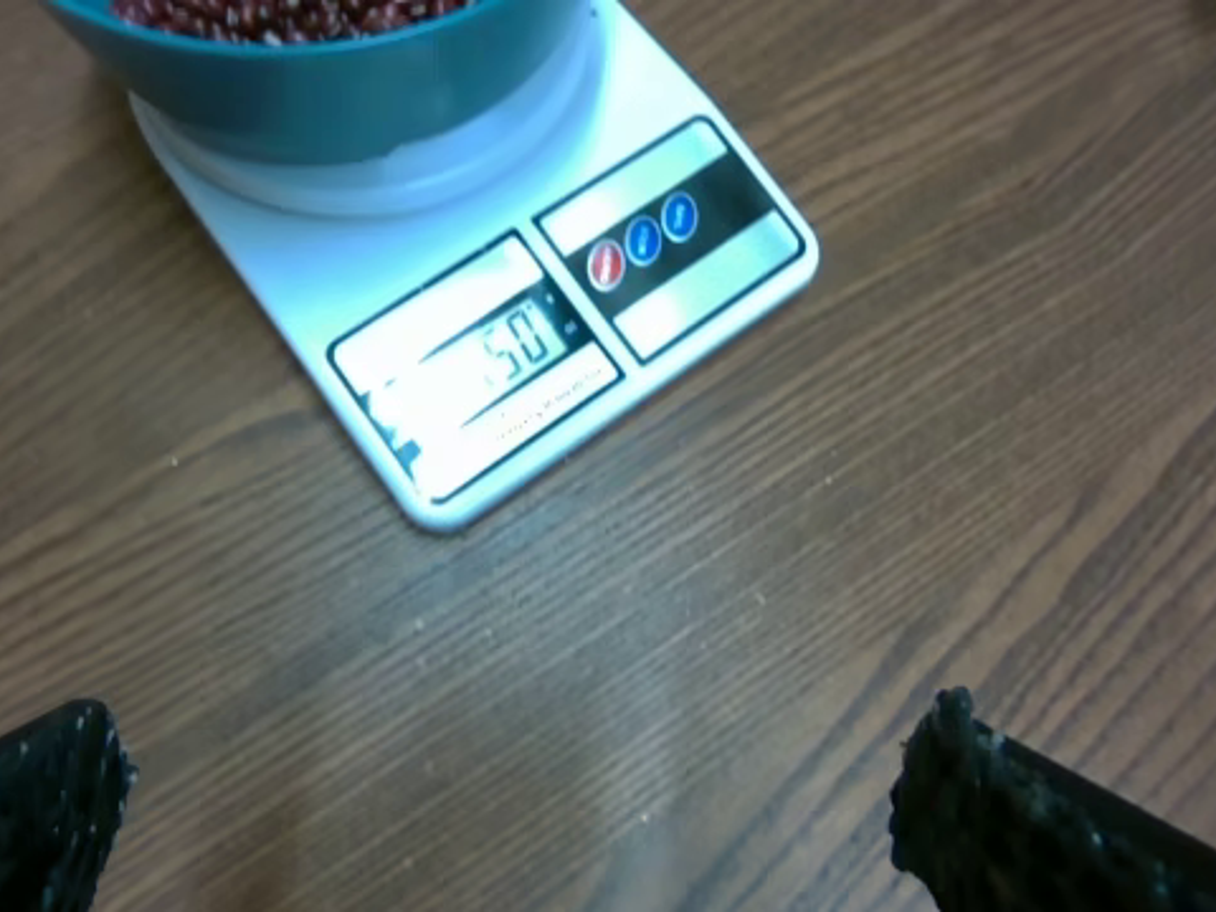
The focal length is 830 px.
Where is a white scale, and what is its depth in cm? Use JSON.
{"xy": [500, 274], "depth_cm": 24.3}
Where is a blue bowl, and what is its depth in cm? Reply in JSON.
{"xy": [330, 102], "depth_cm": 18.4}
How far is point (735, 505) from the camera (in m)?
0.25
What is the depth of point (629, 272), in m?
0.25
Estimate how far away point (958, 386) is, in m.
0.26
